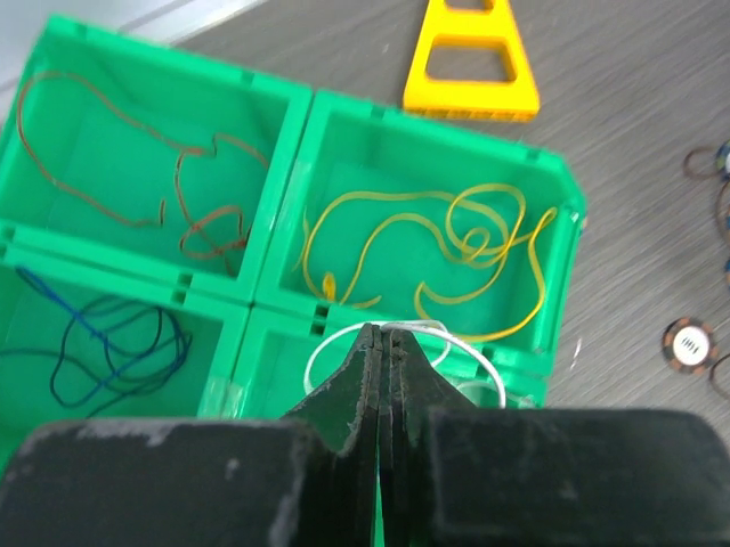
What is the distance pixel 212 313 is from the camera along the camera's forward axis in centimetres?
25.2

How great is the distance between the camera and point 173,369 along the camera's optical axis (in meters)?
0.32

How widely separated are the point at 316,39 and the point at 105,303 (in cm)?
22.9

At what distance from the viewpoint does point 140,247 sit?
33.0 centimetres

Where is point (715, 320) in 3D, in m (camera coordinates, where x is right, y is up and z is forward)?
(0.257, -0.035, 0.342)

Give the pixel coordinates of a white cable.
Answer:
(481, 359)

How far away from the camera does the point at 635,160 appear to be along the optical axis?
35.2 centimetres

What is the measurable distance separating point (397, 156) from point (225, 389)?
0.17 m

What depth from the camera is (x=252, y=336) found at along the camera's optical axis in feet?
0.83

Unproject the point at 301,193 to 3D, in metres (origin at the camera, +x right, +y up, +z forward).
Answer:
(-0.033, 0.042, 0.261)

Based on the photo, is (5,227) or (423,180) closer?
(5,227)

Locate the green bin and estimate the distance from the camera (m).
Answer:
(292, 149), 0.263 m

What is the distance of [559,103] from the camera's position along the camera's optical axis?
35.4 centimetres

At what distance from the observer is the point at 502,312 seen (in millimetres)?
334

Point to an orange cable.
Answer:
[178,171]

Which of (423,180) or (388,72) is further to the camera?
(388,72)

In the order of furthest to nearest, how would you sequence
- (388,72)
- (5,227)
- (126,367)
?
(388,72)
(126,367)
(5,227)

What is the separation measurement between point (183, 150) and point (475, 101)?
0.657 feet

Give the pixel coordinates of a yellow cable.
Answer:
[432, 221]

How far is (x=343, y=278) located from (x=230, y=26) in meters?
0.20

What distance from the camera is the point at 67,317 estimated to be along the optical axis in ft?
1.06

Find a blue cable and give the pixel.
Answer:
(108, 335)
